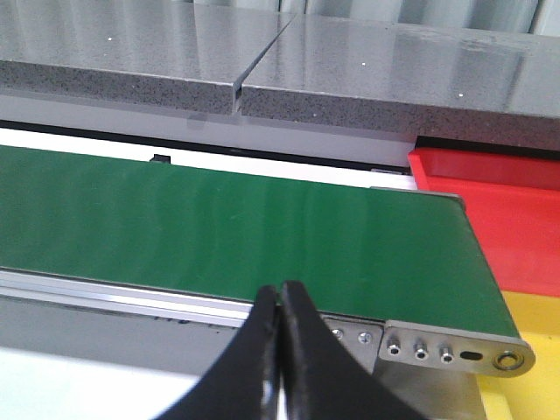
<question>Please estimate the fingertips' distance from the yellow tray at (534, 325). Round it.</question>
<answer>29 centimetres.</answer>
